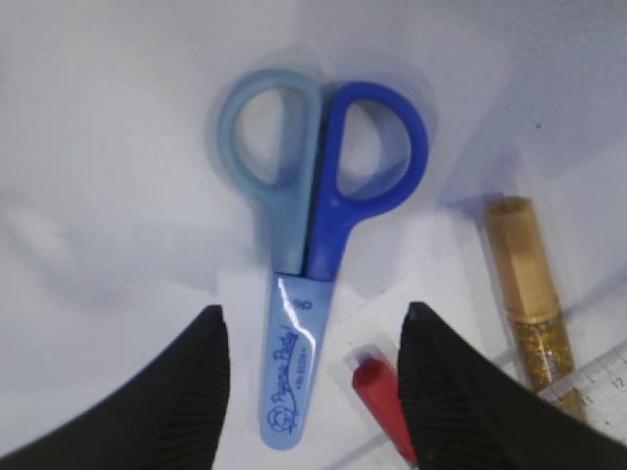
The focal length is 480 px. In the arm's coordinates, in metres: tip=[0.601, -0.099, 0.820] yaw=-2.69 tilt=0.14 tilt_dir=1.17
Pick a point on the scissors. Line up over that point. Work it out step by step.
Scissors: at (312, 215)
Going straight down, the gripper lands at: (315, 281)
Gap right in the picture: about -0.002 m
Gap up in the picture: about 0.017 m
Picture right, in the arm's axes = (cos(yaw), sin(yaw)) = (cos(-2.69), sin(-2.69)) = (-0.900, -0.436)
Picture up, in the arm's axes = (-sin(yaw), cos(yaw)) = (0.436, -0.900)
Move = gap right * picture right + gap up * picture up = -0.002 * (-0.900, -0.436) + 0.017 * (0.436, -0.900) = (0.009, -0.014) m
Goal = tip + move = (0.601, -0.099) + (0.009, -0.014) = (0.610, -0.113) m
Distance to move = sqrt(0.009^2 + (-0.014)^2) = 0.017 m
Lined up already (within 0.02 m)? 0.017 < 0.02, so yes
